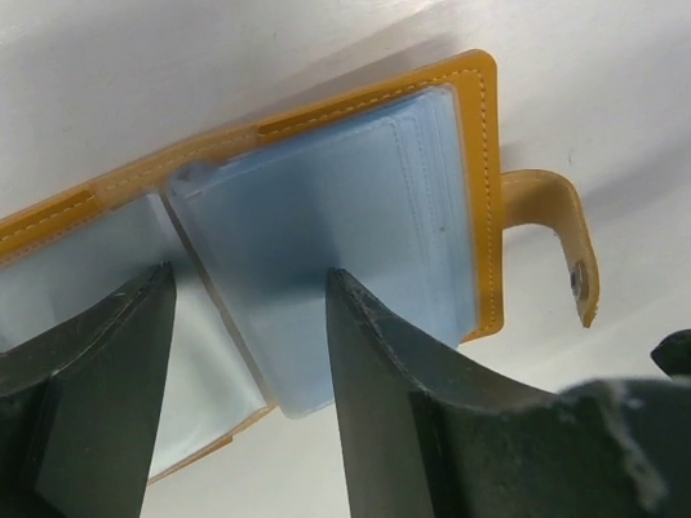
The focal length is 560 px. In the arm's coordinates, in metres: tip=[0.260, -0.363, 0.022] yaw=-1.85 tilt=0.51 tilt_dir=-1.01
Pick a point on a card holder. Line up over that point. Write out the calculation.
Card holder: at (362, 175)
Spot straight below the gripper: (250, 276)
Error right in the image ≈ 0.030 m
Error up in the image ≈ 0.027 m
Image right, in the arm's axes = (cos(yaw), sin(yaw)) = (cos(-1.85), sin(-1.85)) = (-0.276, -0.961)
Image up, in the arm's axes = (-sin(yaw), cos(yaw)) = (0.961, -0.276)
Move = error right × image right + error up × image up = 0.030 × (-0.276, -0.961) + 0.027 × (0.961, -0.276) = (0.018, -0.036) m
Target = tip + move = (0.260, -0.363) + (0.018, -0.036) = (0.278, -0.399) m
Distance to move = √(0.018² + (-0.036)²) = 0.040 m
Lined up before the move (within 0.02 m)? 0.040 ≥ 0.02, so no
